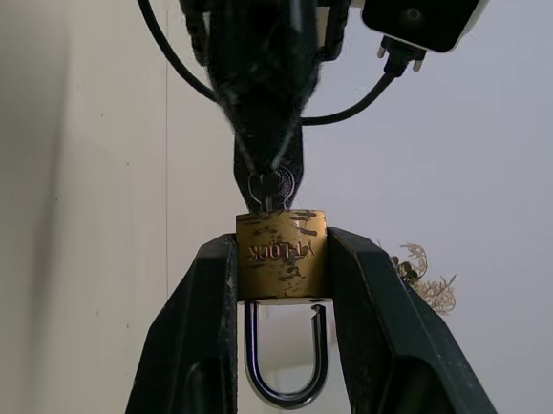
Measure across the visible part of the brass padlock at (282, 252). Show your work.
Real size ≈ 2.3 cm
Edge pixels: (282, 211), (284, 303)
Size in the image = √((284 − 282)² + (303 − 211)²) = 92 px
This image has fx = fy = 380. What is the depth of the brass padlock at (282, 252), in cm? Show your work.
Depth = focal length × real size ÷ size in the image = 380 × 2.3 ÷ 92 = 9.5 cm
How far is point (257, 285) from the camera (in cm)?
8.9
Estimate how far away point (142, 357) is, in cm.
6.3
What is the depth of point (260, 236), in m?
0.095
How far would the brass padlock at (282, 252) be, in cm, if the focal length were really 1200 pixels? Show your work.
Depth = focal length × real size ÷ size in the image = 1200 × 2.3 ÷ 92 = 30.0 cm
